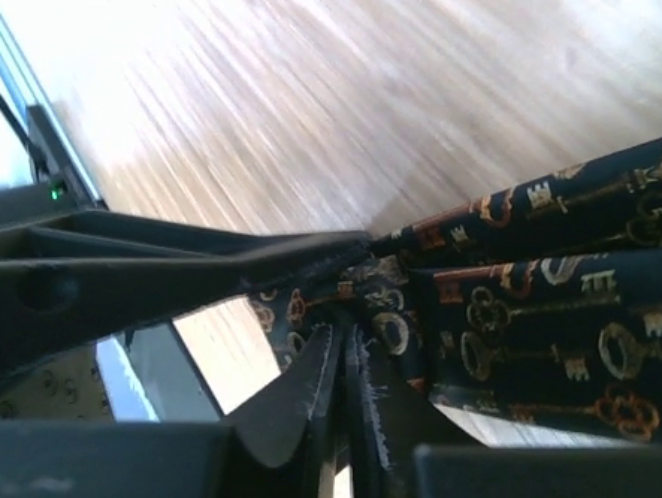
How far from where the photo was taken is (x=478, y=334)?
110 mm

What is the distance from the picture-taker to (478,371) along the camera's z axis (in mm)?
112

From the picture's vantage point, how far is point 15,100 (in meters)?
0.533

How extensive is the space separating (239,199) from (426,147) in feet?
0.333

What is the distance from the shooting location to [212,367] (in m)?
0.295

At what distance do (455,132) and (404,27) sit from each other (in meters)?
0.025

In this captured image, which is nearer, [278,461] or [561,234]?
[278,461]

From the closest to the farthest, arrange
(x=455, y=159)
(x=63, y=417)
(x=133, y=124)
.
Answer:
(x=455, y=159), (x=63, y=417), (x=133, y=124)

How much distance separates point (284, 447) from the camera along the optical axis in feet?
0.237

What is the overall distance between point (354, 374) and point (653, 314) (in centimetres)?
5.7

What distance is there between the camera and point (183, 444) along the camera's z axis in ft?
0.116

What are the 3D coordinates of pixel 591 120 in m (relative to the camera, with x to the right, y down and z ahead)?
(0.043, -0.021, 0.096)

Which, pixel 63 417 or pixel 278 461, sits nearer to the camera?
pixel 278 461

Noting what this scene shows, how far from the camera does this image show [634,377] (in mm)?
82

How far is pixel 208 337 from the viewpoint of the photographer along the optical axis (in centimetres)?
28.6

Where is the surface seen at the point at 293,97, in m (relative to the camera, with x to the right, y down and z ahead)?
(-0.010, -0.043, 0.168)

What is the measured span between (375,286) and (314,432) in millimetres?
52

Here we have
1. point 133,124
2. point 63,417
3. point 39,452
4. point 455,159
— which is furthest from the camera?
point 133,124

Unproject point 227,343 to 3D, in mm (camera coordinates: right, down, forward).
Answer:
(-47, 43, 267)

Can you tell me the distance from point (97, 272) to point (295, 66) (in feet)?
0.276

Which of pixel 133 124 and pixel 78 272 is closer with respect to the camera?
pixel 78 272

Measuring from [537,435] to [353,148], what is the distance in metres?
0.082

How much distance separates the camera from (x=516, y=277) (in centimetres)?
9.9
